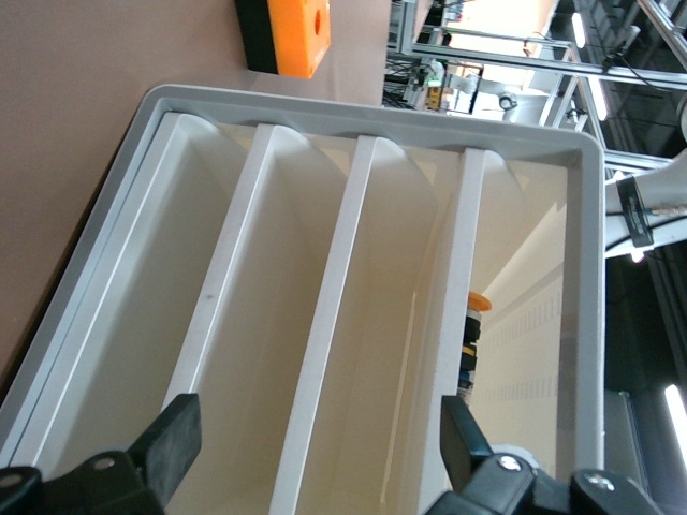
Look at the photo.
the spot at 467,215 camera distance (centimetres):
23.7
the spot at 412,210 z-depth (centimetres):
34.0
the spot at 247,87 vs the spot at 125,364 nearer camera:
spot at 125,364
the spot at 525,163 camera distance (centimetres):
26.2
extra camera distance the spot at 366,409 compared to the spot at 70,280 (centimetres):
30.9
